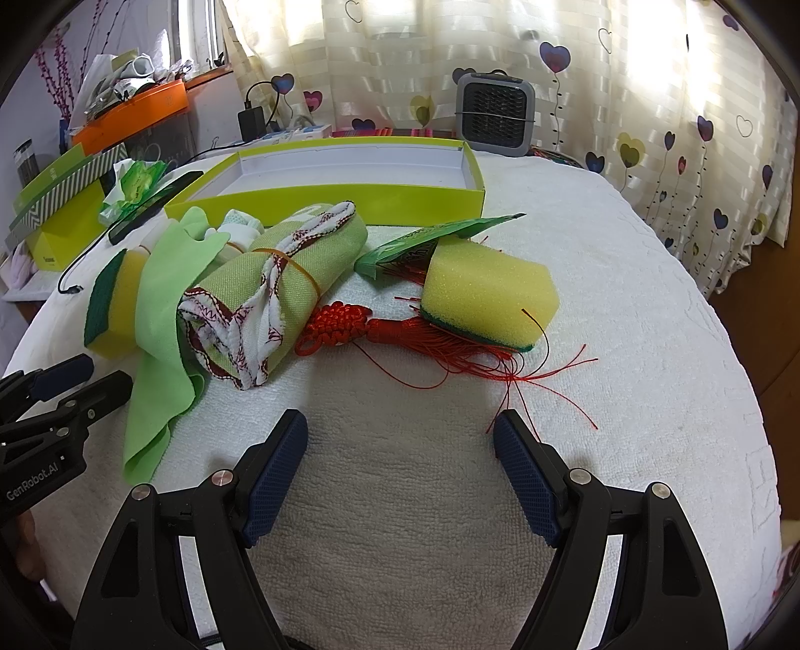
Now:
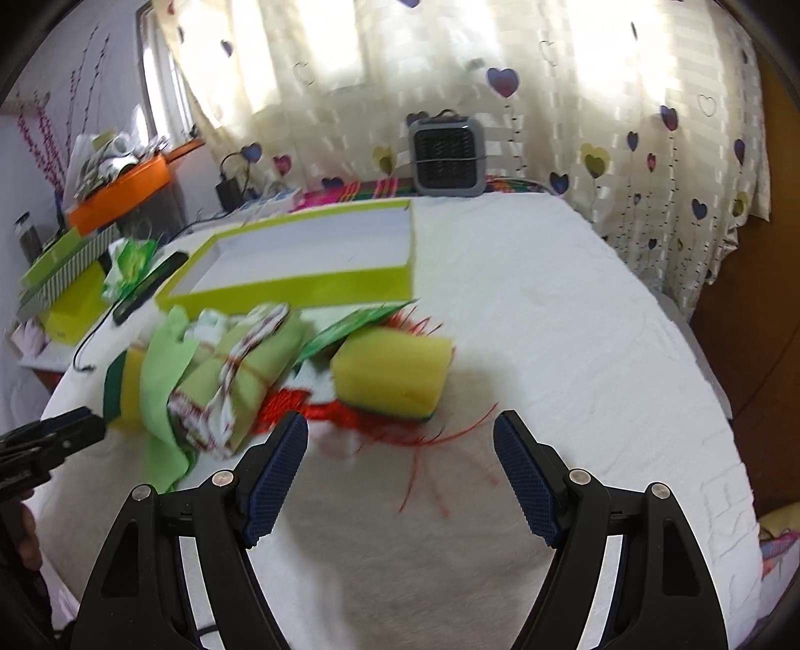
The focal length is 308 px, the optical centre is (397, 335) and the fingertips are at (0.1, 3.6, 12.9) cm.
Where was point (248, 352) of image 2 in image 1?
[301, 249]
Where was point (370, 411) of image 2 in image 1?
[461, 332]
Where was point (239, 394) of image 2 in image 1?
[285, 299]
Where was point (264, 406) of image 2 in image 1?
[311, 321]
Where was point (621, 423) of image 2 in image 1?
[684, 385]
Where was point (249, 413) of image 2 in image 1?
[295, 326]
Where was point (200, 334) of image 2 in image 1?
[228, 231]
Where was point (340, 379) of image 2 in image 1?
[433, 286]
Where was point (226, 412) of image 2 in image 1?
[271, 315]
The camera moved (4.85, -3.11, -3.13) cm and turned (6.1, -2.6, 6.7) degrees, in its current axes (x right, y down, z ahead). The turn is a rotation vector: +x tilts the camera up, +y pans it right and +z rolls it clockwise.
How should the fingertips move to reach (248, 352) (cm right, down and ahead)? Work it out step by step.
In image 1: (301, 249)
Lens distortion: too large to triangulate
Estimated depth ≈ 17.4 cm
Right of the camera ≈ -9.2 cm
Down from the camera ≈ 1.1 cm
From the fingertips = (right, down, depth) - fingertips = (-9.2, 1.1, 17.4) - (0.1, 3.6, 12.9) = (-9.3, -2.5, 4.5) cm
Between the fingers? no
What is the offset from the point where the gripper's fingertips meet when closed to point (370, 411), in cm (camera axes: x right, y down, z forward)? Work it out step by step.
In image 1: (461, 332)
Lens distortion: small
With the camera's turn undone = (461, 332) rotated by (-6.1, 2.6, -6.7) degrees = (477, 357)
Parallax in x = 477 - 370 = 107 px
Pixels from centre = 477 - 397 = 80 px
Depth = (focal length * move right - pixels from centre * move ahead) / parallax = (308 * 4.85 - 80 * (-3.13)) / 107 = (1493.8 - (-250.4)) / 107 = 1744.2 / 107 = 16.3 cm
Right of the camera = (x - centre x) * depth / focal length = (370 - 397) * 16.3 / 308 = -1.4 cm
Down from the camera = (y - centre y) * depth / focal length = (411 - 335) * 16.3 / 308 = 4.0 cm
From the fingertips = (right, down, depth) - fingertips = (-1.4, 4.0, 16.3) - (0.1, 3.6, 12.9) = (-1.5, 0.4, 3.4) cm
Between the fingers? no
